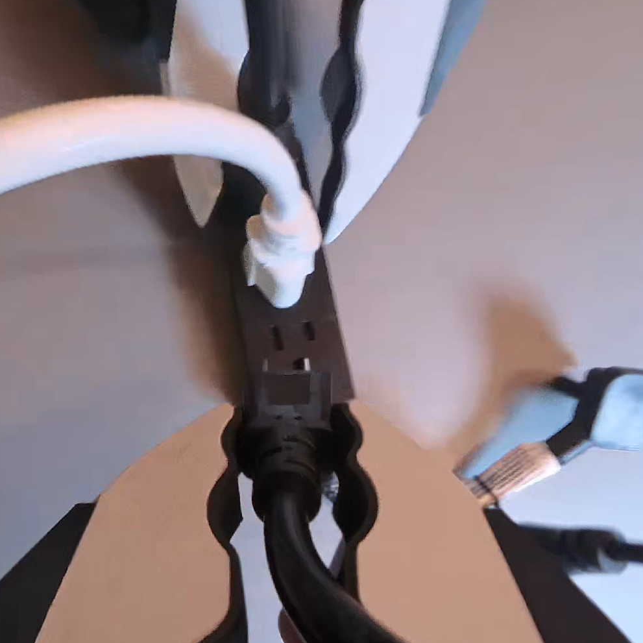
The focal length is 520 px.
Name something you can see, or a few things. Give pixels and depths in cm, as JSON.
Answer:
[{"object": "bare socket", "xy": [291, 342], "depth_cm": 20.5}, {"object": "black plug", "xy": [283, 429], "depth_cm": 11.7}, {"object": "white plug", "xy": [277, 254], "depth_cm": 17.3}]

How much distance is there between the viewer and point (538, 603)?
6.8 cm

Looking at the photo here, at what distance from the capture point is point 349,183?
20.5cm

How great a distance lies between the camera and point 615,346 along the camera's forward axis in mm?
271

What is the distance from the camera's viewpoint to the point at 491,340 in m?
0.255

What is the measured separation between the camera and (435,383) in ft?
0.800

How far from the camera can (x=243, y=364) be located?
0.223 metres

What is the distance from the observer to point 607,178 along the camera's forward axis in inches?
11.34

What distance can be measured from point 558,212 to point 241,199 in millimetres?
164

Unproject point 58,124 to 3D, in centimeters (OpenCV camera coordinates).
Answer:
(-3.6, -2.5, 7.7)

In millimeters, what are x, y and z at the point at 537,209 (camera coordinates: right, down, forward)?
(103, -49, 275)

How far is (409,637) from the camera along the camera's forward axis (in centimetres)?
6.2
